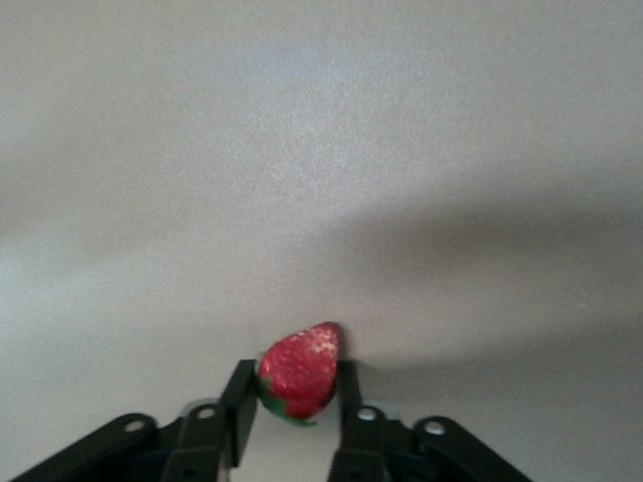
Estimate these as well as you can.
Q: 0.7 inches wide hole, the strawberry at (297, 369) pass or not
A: no
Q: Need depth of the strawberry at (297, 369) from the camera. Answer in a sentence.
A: The camera sees the strawberry at (297, 369) at a depth of 13.9 centimeters.
